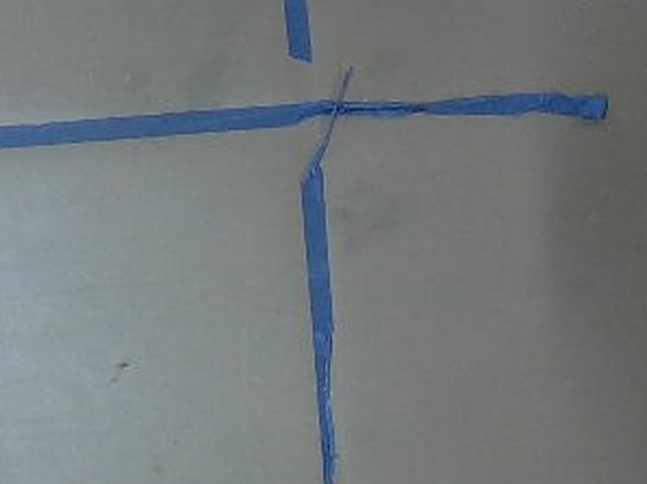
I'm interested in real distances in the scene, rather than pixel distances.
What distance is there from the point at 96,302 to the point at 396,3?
19.0cm

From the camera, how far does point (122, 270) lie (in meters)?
0.461

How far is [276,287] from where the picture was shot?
0.461 meters

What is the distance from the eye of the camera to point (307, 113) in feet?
1.459

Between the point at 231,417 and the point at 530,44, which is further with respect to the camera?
the point at 231,417

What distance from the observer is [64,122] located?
1.471 ft

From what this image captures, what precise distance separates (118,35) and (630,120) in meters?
0.229

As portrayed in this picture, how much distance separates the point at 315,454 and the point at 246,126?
156 millimetres

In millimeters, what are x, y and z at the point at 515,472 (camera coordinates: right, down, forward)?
(90, 108, 475)

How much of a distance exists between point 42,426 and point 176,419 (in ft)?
0.202

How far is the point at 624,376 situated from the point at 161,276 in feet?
0.713

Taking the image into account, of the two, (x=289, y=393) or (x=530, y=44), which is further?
(x=289, y=393)

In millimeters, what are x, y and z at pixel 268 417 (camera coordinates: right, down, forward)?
(-25, 81, 473)

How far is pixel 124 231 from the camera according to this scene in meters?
0.457

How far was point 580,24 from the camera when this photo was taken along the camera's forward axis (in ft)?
1.421

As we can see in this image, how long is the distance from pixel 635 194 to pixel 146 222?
22.0cm

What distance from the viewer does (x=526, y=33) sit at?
43.5 centimetres

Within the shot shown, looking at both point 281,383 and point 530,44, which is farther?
point 281,383

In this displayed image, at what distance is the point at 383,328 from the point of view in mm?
463

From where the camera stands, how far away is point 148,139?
1.473 feet

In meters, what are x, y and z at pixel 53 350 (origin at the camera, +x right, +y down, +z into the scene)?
(-0.122, 0.049, 0.469)
